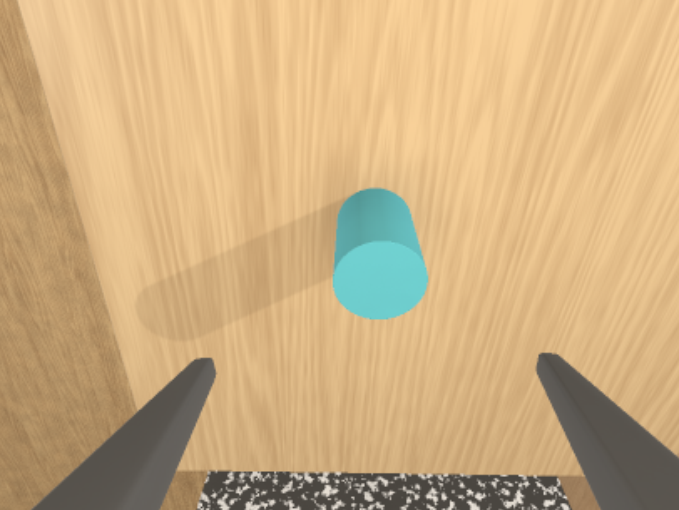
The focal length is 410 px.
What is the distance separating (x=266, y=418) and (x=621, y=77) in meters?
0.38

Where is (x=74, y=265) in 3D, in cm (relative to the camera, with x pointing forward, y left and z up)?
(117.4, 71.6, -2.6)

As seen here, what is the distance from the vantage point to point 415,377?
14.08 inches

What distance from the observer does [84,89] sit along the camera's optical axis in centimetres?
24.2

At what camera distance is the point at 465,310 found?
31.8cm

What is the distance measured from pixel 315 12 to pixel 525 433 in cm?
40.3

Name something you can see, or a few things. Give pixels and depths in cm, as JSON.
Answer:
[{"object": "cylinder", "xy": [377, 256], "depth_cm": 21.1}]

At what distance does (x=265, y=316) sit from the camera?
12.85 inches

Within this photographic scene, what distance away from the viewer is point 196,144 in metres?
0.26

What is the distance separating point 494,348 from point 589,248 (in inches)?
4.37

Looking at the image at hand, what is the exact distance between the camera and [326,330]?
33.2 cm

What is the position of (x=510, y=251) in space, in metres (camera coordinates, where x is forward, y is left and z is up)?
(0.289, -0.124, 0.002)

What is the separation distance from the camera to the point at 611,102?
233mm

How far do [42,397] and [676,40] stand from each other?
5.913ft

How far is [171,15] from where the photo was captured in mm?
220
